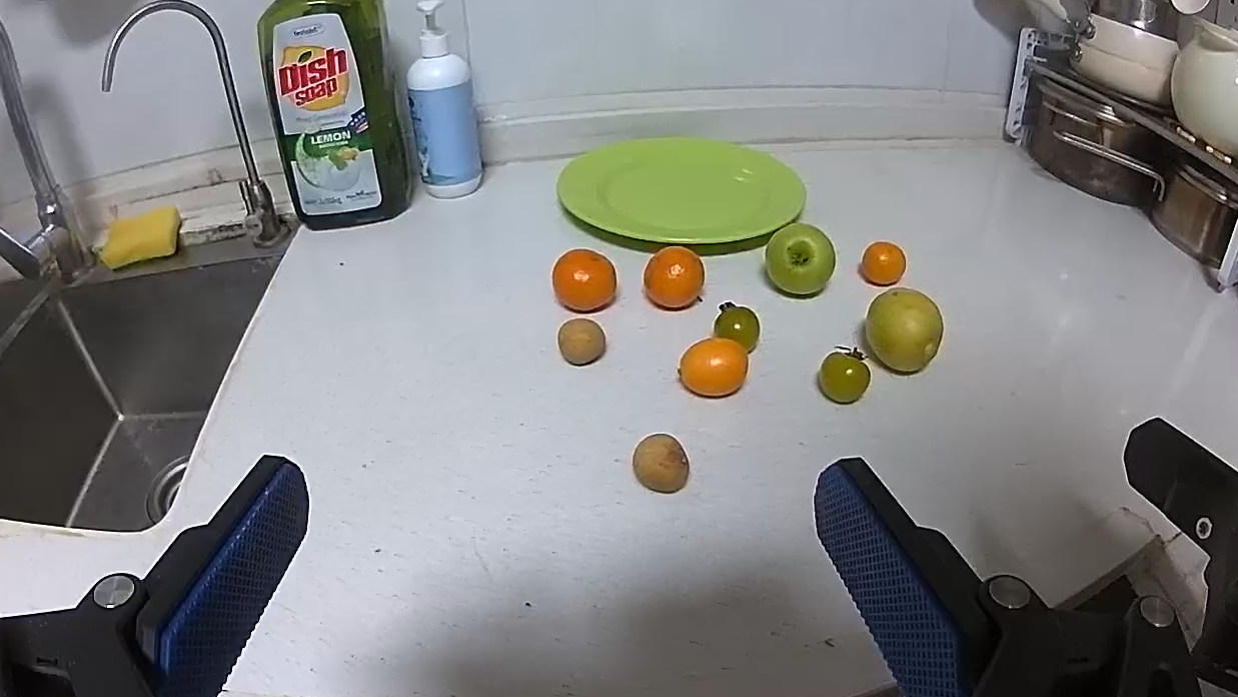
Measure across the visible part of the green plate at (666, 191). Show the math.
Actual size ~ 21.9 cm
Edges: (557, 185), (804, 195)
Apparent size = sqrt((804 - 557)**2 + (195 - 185)**2) = 247 px
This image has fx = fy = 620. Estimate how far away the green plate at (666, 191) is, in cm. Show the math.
Depth = focal length * actual size / apparent size = 620 * 21.9 / 247 = 55.0 cm
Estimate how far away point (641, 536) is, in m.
0.263
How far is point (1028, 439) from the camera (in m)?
0.276
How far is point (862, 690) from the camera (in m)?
0.184
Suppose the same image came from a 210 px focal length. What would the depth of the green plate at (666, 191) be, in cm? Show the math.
Depth = focal length * actual size / apparent size = 210 * 21.9 / 247 = 18.6 cm
